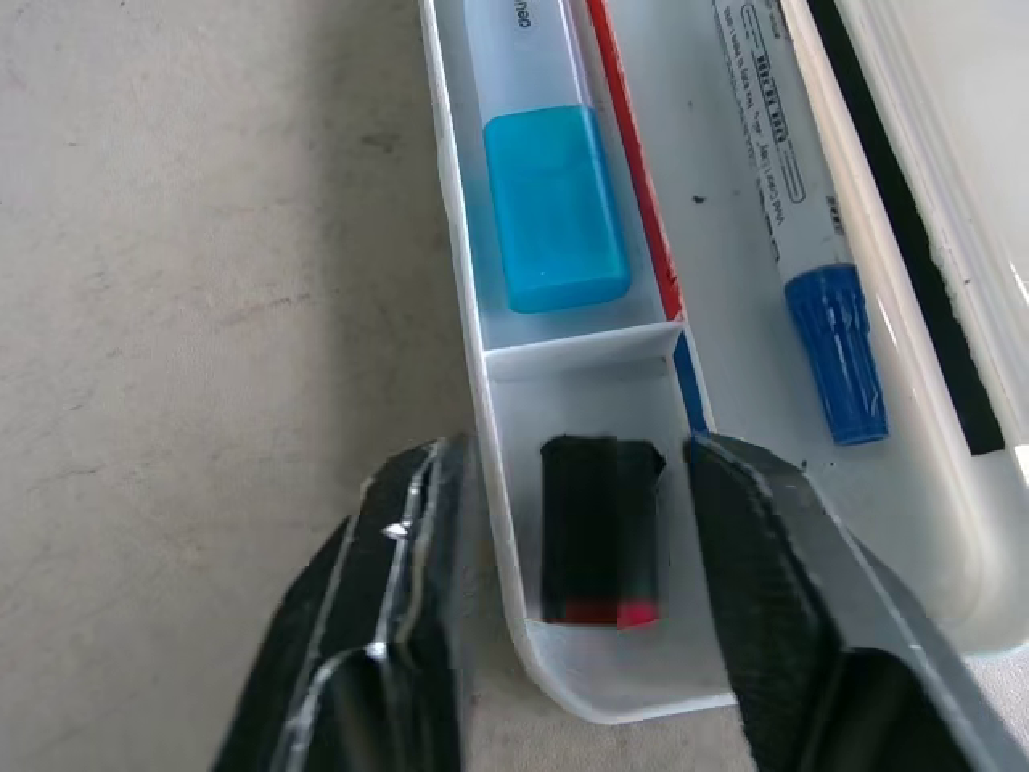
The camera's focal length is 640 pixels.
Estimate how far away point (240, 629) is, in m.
0.111
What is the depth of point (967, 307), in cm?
9.9
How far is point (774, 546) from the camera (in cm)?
6.7
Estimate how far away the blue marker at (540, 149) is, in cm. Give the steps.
Real size ≈ 2.2 cm
Opposite edges: (487, 159), (600, 139)
Size in the image = sqrt((600 - 487)^2 + (159 - 139)^2) = 115 px
Distance = focal length * real size / size in the image = 640 * 2.2 / 115 = 12.2 cm
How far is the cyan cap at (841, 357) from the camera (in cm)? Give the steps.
Real size ≈ 3.1 cm
Opposite edges: (817, 269), (866, 442)
Size in the image = sqrt((866 - 817)^2 + (442 - 269)^2) = 180 px
Distance = focal length * real size / size in the image = 640 * 3.1 / 180 = 11.0 cm
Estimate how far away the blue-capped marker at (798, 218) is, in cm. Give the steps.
Real size ≈ 1.3 cm
Opposite edges: (769, 227), (837, 208)
Size in the image = sqrt((837 - 769)^2 + (227 - 208)^2) = 71 px
Distance = focal length * real size / size in the image = 640 * 1.3 / 71 = 11.7 cm
